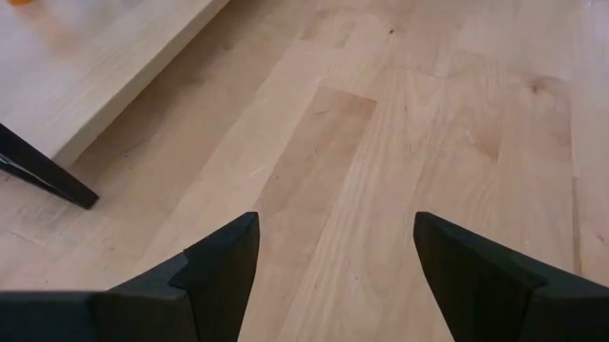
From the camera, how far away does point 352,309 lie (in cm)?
16.5

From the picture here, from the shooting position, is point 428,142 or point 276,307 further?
point 428,142

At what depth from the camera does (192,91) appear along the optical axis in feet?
0.84

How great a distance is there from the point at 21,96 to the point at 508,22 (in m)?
0.40

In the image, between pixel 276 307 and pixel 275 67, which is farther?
pixel 275 67

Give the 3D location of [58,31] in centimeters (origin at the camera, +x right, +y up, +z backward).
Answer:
(-18.3, 10.4, -23.2)

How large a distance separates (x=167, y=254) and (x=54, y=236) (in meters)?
0.08

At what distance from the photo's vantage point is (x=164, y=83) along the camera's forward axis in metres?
0.26

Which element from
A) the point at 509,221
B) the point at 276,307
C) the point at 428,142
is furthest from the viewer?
the point at 428,142

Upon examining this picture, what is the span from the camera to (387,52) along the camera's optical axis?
276 mm

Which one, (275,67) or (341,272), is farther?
(275,67)

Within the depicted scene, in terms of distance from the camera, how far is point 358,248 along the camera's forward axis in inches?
7.19

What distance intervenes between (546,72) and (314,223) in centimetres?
23.7

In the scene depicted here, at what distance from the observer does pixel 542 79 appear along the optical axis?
0.827 feet

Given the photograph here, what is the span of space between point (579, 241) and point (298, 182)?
0.564 feet

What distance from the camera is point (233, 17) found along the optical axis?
31.2cm

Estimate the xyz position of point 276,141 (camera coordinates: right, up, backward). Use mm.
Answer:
(-20, 22, -227)

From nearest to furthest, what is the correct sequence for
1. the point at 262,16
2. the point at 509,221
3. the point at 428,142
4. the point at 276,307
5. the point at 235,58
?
the point at 276,307
the point at 509,221
the point at 428,142
the point at 235,58
the point at 262,16

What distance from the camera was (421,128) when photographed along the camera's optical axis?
0.23m

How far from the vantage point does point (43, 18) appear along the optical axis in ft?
0.79

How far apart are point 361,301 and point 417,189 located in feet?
0.27

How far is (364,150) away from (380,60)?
0.326 ft

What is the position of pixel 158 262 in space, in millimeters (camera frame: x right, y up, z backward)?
(-86, -54, -182)
